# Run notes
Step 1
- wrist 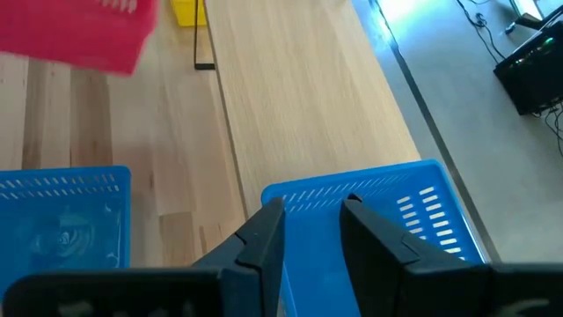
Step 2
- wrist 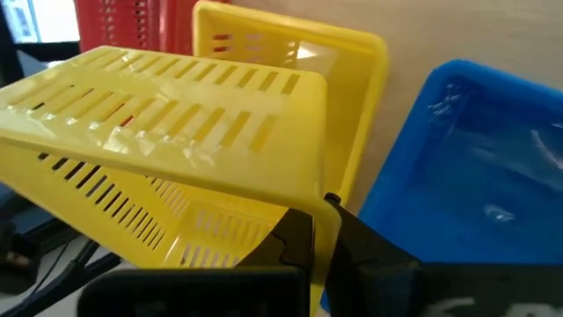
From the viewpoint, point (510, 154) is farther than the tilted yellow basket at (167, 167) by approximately 68 millimeters.
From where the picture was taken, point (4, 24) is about 731 millimeters away.
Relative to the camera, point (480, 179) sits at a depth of 153 millimeters.
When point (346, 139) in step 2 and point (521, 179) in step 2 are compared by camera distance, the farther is point (346, 139) in step 2.
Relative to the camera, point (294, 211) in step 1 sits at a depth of 223 millimeters.
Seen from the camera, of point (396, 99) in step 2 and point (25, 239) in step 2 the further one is point (25, 239) in step 2.
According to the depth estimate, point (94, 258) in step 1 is 302 millimeters from the camera.
